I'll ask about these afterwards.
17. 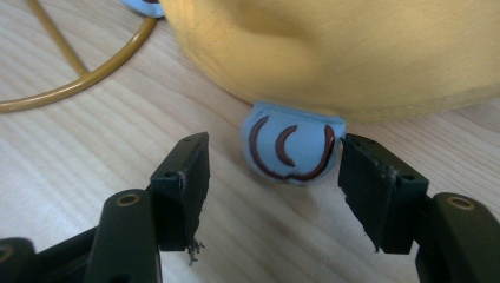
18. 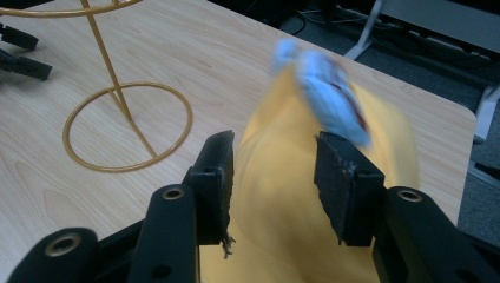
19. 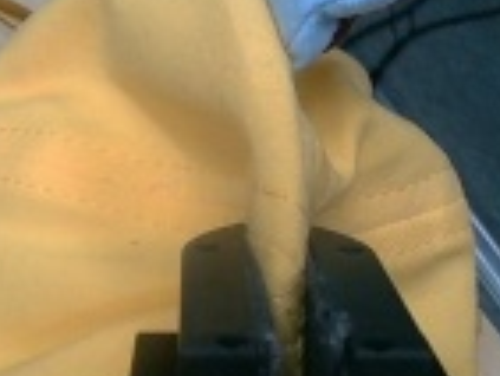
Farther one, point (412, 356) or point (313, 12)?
point (313, 12)

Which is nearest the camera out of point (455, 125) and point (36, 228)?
point (36, 228)

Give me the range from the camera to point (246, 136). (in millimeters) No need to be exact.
119

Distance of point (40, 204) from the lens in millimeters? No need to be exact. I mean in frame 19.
147

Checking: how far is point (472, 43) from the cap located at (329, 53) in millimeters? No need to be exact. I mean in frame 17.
38

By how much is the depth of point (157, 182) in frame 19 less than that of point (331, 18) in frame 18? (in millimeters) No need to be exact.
1763

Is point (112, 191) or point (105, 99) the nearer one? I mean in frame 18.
point (112, 191)

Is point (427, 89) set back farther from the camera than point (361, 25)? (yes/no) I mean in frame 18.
no

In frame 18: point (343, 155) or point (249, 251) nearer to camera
point (343, 155)

